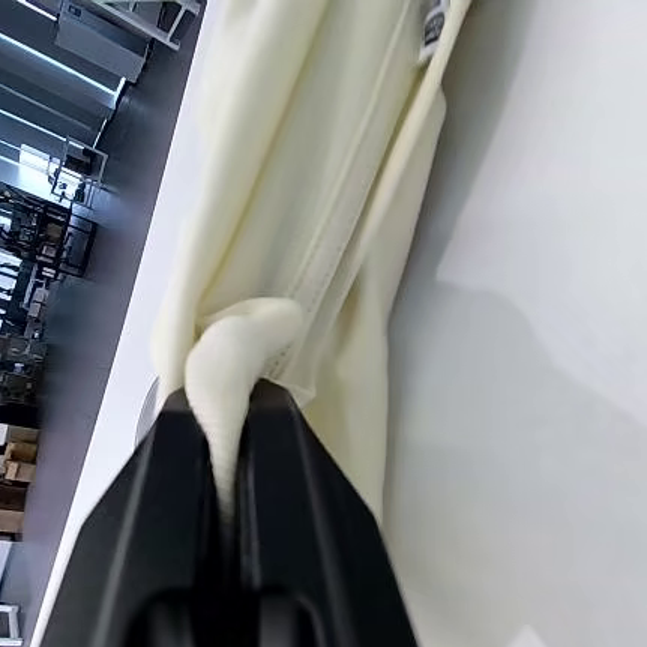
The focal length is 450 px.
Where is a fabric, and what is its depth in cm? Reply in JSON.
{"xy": [321, 108], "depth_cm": 10.5}
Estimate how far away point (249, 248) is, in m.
0.105
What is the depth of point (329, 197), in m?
0.106
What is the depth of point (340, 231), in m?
0.107
